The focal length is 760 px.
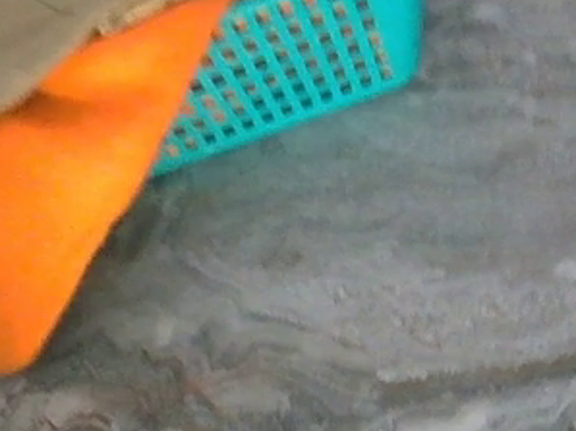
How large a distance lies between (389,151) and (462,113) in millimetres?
41

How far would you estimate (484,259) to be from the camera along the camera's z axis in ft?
1.028

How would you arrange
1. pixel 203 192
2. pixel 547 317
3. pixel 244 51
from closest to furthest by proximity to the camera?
1. pixel 547 317
2. pixel 244 51
3. pixel 203 192

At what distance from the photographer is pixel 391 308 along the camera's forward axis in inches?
12.43

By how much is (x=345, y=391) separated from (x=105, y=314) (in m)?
0.128

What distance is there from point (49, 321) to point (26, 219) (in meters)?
0.053

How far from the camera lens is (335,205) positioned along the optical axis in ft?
1.177

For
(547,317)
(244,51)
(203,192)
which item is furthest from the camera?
(203,192)

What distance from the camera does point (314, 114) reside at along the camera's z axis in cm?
39.0

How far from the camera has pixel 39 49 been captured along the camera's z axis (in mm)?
299

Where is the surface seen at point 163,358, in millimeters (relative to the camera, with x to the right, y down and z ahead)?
(-54, 61, 341)

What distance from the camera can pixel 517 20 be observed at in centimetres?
39.2

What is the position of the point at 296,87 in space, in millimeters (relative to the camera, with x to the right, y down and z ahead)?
(4, -63, 371)

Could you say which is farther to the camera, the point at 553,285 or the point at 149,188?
the point at 149,188

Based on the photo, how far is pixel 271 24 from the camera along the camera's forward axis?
0.323 meters

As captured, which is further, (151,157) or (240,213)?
(240,213)

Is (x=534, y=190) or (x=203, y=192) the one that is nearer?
(x=534, y=190)

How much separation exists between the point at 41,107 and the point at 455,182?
179mm

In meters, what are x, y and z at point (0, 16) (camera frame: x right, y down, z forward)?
(-0.123, -0.086, 0.325)

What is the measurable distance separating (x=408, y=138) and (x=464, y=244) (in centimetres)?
7.1

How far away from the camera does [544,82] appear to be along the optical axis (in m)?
0.360

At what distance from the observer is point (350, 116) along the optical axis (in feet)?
1.281
